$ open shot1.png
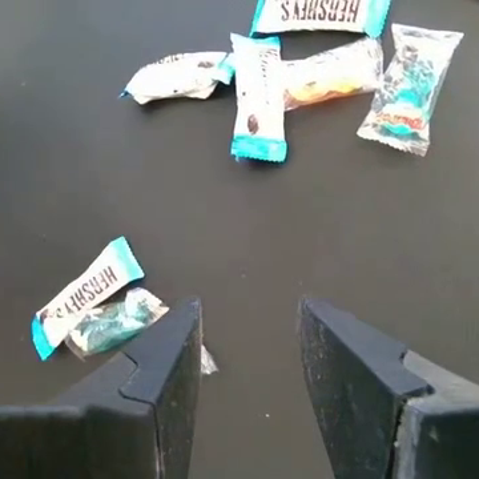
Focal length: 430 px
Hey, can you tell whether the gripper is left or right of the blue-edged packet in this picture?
Right

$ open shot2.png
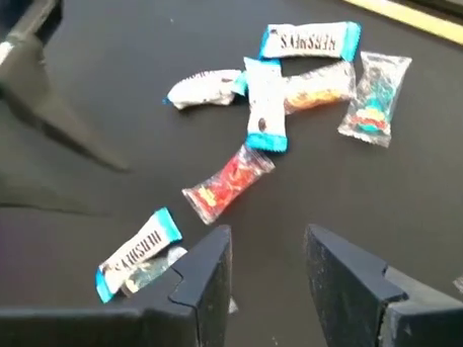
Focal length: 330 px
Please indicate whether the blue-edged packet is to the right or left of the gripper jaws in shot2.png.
Right

